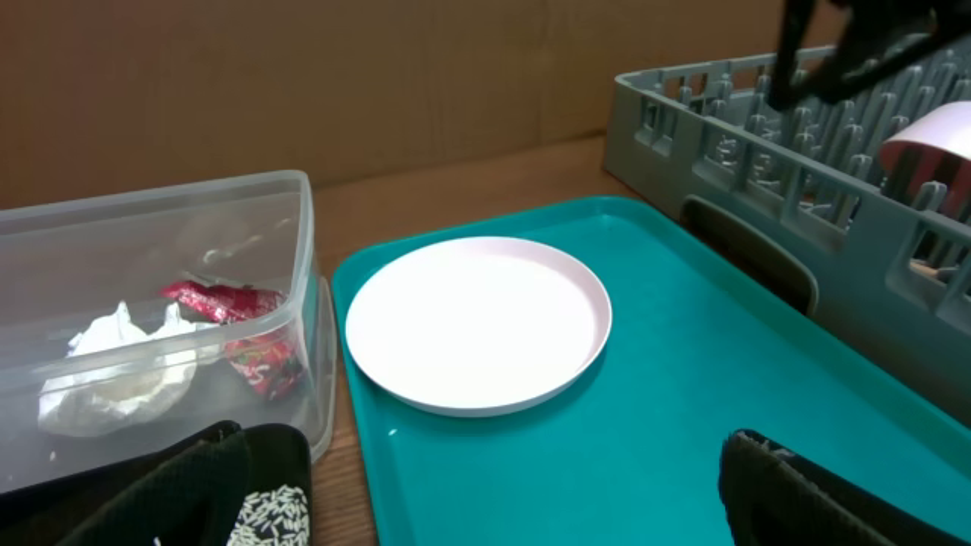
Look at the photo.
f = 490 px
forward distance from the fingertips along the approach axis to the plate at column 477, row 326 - 23.7 cm
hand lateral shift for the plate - 0.7 cm left
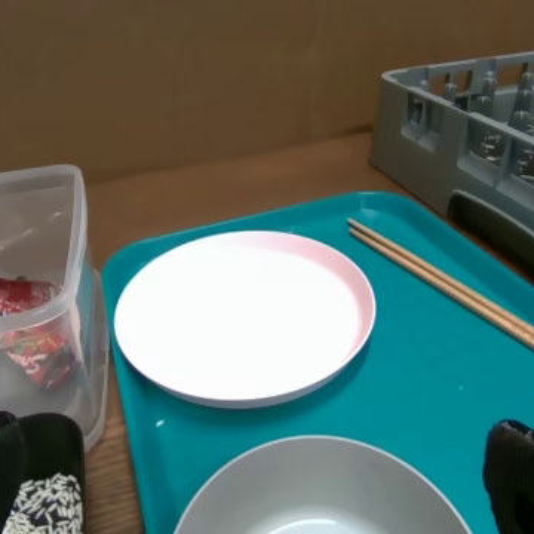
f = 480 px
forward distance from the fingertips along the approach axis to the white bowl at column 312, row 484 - 9.0 cm
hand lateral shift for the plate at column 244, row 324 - 0.9 cm left
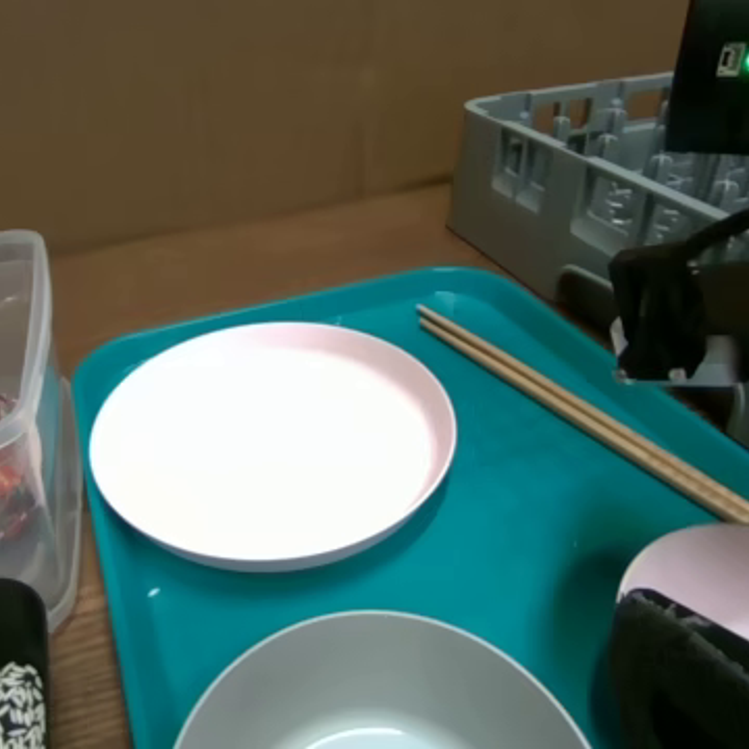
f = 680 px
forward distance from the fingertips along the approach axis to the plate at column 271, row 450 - 23.4 cm
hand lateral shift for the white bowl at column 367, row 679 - 2.7 cm right
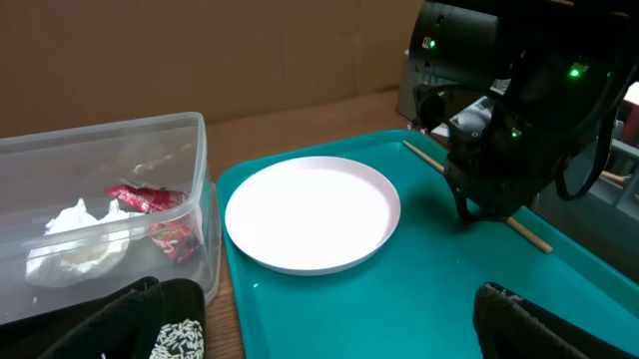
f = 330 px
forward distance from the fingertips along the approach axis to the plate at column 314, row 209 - 24.5 cm
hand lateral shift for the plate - 0.7 cm left
